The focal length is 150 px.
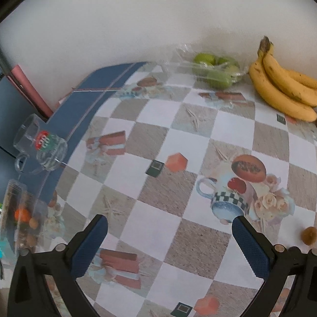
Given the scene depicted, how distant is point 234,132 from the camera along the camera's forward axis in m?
0.209

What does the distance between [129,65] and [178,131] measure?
352mm

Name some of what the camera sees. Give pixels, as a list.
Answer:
- glass mug [40, 144]
- brown fruit [309, 235]
- clear plastic box [19, 219]

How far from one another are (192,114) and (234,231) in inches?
7.84

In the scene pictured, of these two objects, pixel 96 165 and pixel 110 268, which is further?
pixel 96 165

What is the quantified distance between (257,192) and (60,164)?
0.365 meters

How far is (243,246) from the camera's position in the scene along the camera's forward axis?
7.6 centimetres

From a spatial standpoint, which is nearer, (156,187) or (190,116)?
(156,187)

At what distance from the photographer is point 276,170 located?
16.5 centimetres

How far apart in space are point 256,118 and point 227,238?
19.8cm

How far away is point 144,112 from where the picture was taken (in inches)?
10.71

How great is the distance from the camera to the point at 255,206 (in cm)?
15.4

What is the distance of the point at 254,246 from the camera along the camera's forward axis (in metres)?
0.064

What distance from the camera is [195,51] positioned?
30.8 centimetres

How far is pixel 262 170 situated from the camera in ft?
0.564

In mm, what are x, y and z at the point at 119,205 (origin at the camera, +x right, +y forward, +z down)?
(-56, 201, 65)

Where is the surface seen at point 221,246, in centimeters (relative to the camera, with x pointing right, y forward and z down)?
(7.4, 14.4, 10.3)

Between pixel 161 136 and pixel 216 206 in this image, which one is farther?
pixel 161 136
